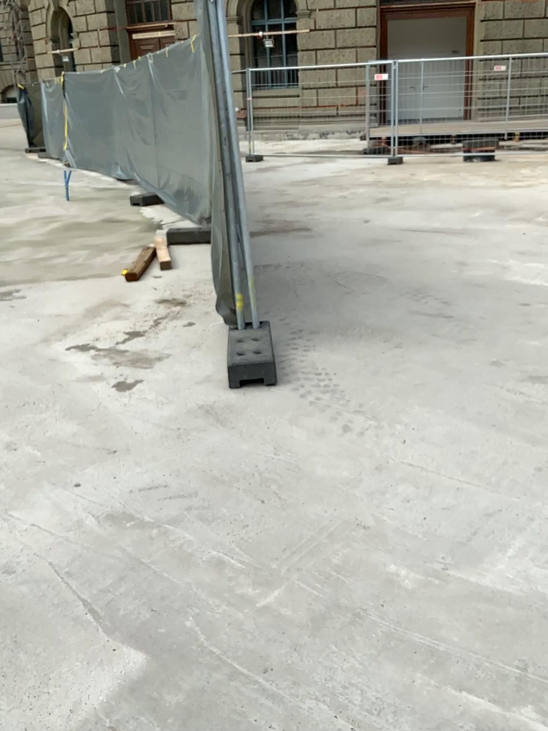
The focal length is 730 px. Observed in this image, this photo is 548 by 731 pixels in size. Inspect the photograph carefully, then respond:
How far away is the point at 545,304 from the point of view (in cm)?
480

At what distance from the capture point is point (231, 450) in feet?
10.1

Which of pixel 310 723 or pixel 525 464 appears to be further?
pixel 525 464

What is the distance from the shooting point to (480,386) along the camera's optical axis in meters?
3.60

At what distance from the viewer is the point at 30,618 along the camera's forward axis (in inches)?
85.6

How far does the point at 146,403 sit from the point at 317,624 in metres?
1.74

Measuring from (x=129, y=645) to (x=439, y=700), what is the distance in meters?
0.84

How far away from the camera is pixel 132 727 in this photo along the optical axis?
1.79m

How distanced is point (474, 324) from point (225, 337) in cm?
156

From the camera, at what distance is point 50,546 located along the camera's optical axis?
249 centimetres

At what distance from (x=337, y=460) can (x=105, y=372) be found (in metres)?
1.57

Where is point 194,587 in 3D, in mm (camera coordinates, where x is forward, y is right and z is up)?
(2268, -244, -679)

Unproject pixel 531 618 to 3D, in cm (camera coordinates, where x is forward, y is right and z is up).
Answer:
(207, 73, -71)

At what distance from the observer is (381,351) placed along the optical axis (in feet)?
13.4

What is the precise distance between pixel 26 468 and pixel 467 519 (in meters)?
1.74

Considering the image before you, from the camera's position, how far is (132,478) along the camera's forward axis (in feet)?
9.50

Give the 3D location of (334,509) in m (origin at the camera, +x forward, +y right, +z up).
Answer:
(2.65, 0.22, -0.52)

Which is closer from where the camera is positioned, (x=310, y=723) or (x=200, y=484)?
(x=310, y=723)

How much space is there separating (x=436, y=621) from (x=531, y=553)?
47 centimetres

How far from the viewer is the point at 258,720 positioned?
70.5 inches
